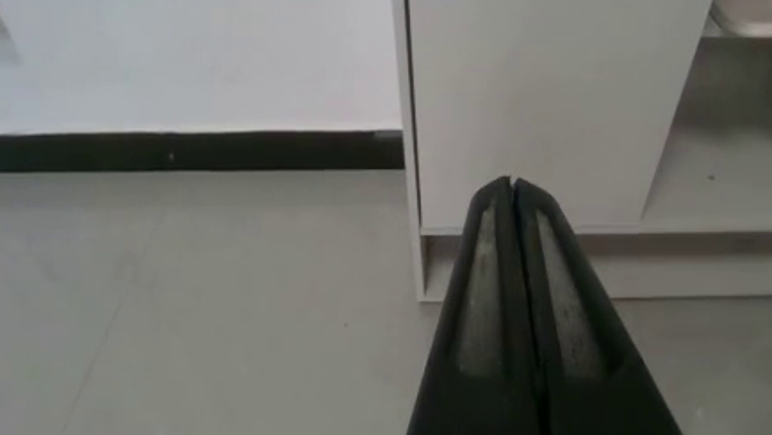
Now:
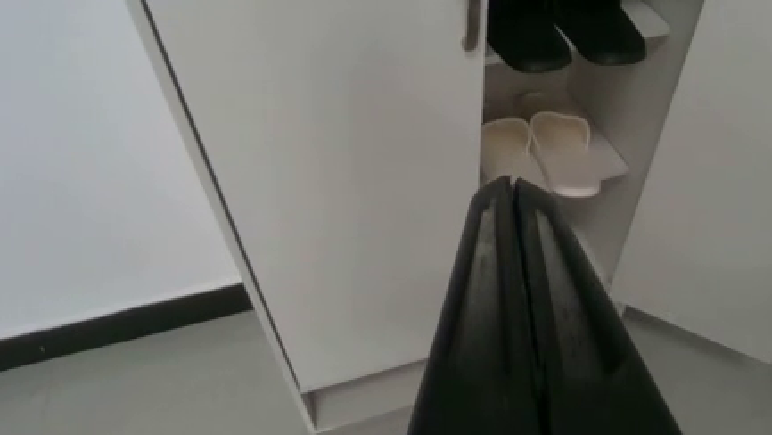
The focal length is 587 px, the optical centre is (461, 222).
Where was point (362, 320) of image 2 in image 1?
[525, 138]
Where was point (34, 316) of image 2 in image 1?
[170, 115]
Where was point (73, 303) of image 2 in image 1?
[209, 110]
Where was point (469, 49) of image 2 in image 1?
out of view
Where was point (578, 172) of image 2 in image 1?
out of view
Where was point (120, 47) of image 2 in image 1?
out of view
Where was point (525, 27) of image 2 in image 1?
out of view
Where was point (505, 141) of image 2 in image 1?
out of view
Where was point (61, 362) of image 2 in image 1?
[184, 176]
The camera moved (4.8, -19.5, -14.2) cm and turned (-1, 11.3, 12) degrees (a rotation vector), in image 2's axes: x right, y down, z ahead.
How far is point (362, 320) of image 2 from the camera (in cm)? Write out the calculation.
Match in image 1: (525, 138)
Lens distortion: small
Without the rotation = (525, 138) rotated by (1, -11.3, -12) degrees = (390, 128)
Shift in y = 128 - 320 = -192 px
Pixels from centre = 128 - 222 = -94 px
Depth = (focal length * move down - pixels from centre * move ahead) / shift = (587 * (-19.5) - (-94) * (-14.2)) / (-192) = (-11446.5 - 1334.8) / (-192) = -12781.3 / (-192) = 66.6 cm
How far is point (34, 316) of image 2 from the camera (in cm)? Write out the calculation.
Match in image 1: (170, 115)
Lens distortion: small
Without the rotation = (170, 115) rotated by (1, -11.3, -12) degrees = (-13, 174)
Shift in y = 174 - 316 = -142 px
Pixels from centre = 174 - 222 = -48 px
Depth = (focal length * move down - pixels from centre * move ahead) / shift = (587 * (-19.5) - (-48) * (-14.2)) / (-142) = (-11446.5 - 681.6) / (-142) = -12128.1 / (-142) = 85.4 cm
